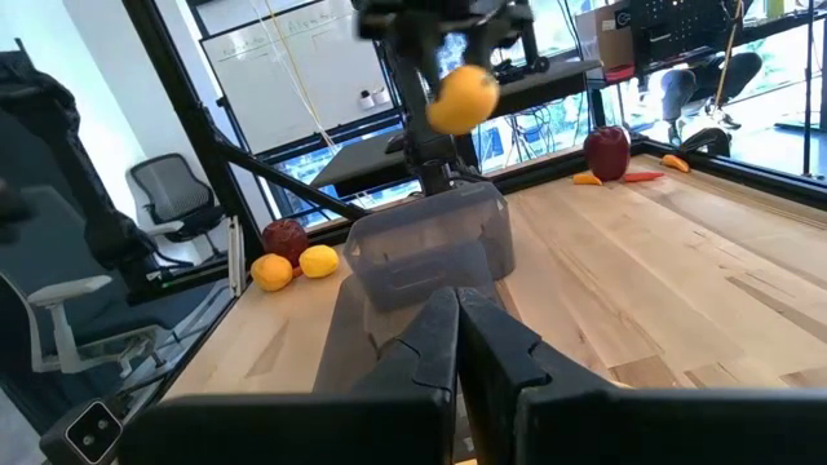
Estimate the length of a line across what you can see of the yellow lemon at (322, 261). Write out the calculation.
Physical span ≈ 5.7 cm
Opposite edges: (300, 261), (337, 261)
Apparent span = 337 - 300 = 37 px
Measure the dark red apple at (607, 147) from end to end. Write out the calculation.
Physical span ≈ 8.2 cm
Opposite edges: (607, 127), (607, 180)
Apparent span = 180 - 127 = 53 px
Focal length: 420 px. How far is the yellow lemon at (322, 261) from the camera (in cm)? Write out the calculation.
Distance = focal length × physical span / apparent span = 420 × 5.7 / 37 = 64.7 cm
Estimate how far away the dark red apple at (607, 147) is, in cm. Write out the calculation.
Distance = focal length × physical span / apparent span = 420 × 8.2 / 53 = 65.0 cm
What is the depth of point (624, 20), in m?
2.174
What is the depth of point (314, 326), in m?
0.515
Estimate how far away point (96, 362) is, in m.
1.627
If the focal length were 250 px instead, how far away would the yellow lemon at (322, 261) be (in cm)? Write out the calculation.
Distance = focal length × physical span / apparent span = 250 × 5.7 / 37 = 38.5 cm
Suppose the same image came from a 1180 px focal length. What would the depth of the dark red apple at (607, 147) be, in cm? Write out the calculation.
Distance = focal length × physical span / apparent span = 1180 × 8.2 / 53 = 182.6 cm
